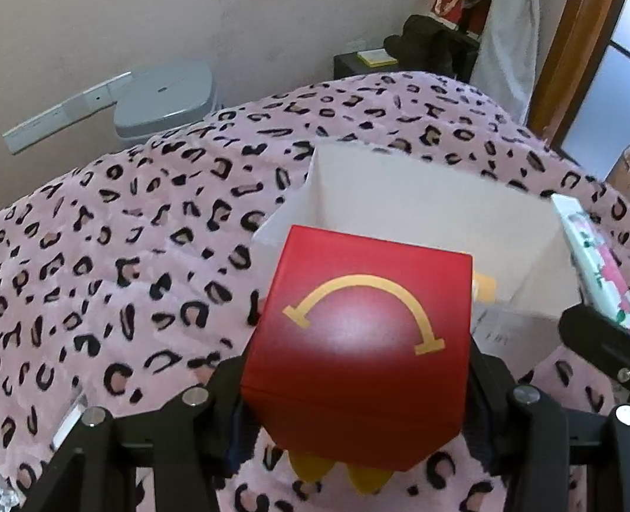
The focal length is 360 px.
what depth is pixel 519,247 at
239 mm
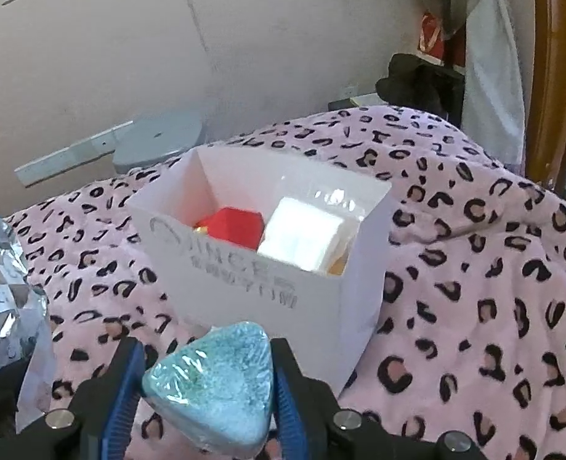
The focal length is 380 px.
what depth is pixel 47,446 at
57 mm
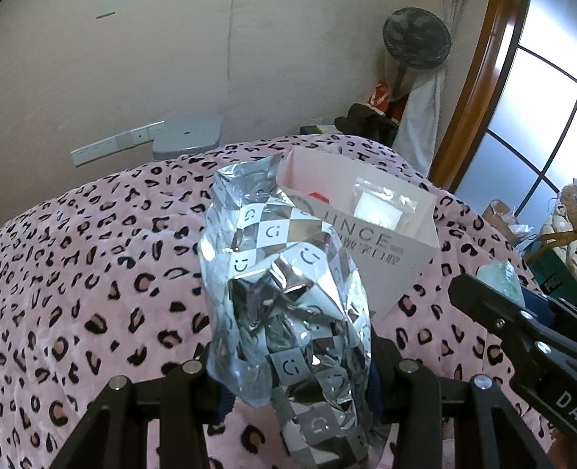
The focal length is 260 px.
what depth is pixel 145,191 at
505 mm
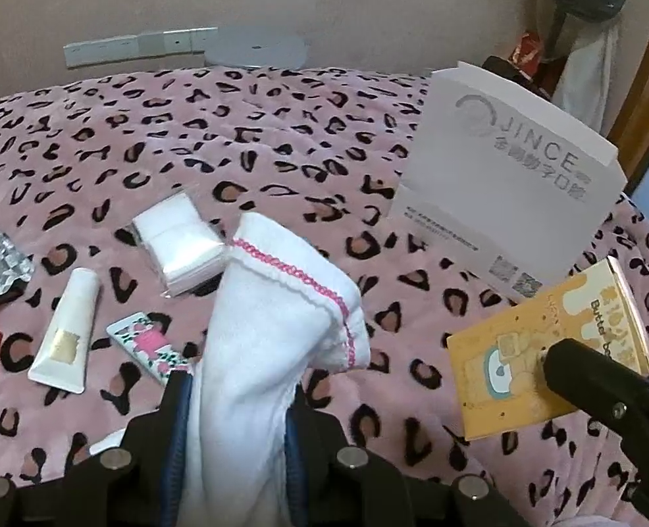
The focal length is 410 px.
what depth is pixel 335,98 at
621 mm
